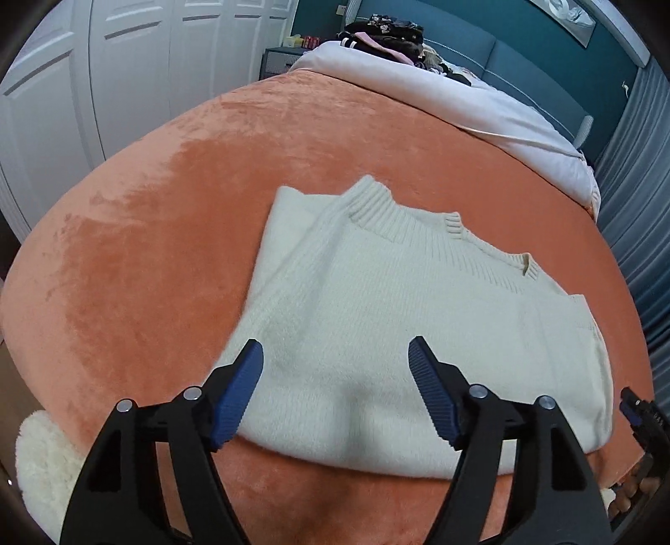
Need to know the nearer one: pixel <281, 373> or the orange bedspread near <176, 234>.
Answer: pixel <281, 373>
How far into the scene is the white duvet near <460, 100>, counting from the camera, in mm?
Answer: approx. 694 millimeters
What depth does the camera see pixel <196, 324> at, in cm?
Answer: approx. 16.3 centimeters
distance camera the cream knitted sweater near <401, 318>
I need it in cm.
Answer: approx. 18.6 centimeters
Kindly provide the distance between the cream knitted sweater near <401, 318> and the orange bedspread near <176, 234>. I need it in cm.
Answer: approx. 20.6 centimeters
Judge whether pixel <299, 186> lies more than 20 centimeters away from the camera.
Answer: yes
